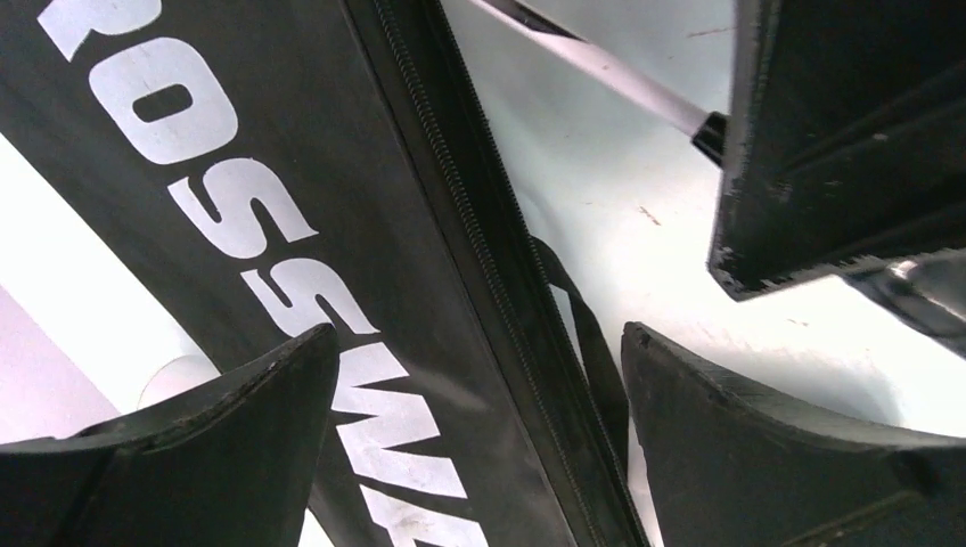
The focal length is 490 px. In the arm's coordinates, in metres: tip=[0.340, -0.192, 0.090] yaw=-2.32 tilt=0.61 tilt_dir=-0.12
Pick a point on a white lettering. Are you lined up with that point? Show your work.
White lettering: at (158, 65)
Going straight down, the gripper lands at: (493, 317)
Error right in the picture ~ -0.128 m
Error up in the picture ~ 0.078 m
Picture right, in the arm's axes = (cos(yaw), sin(yaw)) = (cos(-2.32), sin(-2.32)) = (-0.681, -0.732)
Picture up, in the arm's axes = (-sin(yaw), cos(yaw)) = (0.732, -0.681)
Move = error right * picture right + error up * picture up = -0.128 * (-0.681, -0.732) + 0.078 * (0.732, -0.681) = (0.144, 0.041) m
Goal = tip + move = (0.340, -0.192) + (0.144, 0.041) = (0.484, -0.151) m
Distance to move = sqrt(0.144**2 + 0.041**2) = 0.150 m
Lined up (within 0.02 m)? 0.150 >= 0.02, so no
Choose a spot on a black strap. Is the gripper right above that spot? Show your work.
Black strap: at (608, 393)
Going straight down, the gripper lands at: (493, 317)
Error right in the picture ~ 0.032 m
Error up in the picture ~ -0.064 m
Picture right, in the arm's axes = (cos(yaw), sin(yaw)) = (cos(-2.32), sin(-2.32)) = (-0.681, -0.732)
Picture up, in the arm's axes = (-sin(yaw), cos(yaw)) = (0.732, -0.681)
Move = error right * picture right + error up * picture up = 0.032 * (-0.681, -0.732) + (-0.064) * (0.732, -0.681) = (-0.069, 0.020) m
Goal = tip + move = (0.340, -0.192) + (-0.069, 0.020) = (0.271, -0.172) m
Distance to move = sqrt((-0.069)**2 + 0.020**2) = 0.072 m
Lined up (within 0.02 m)? 0.072 >= 0.02, so no
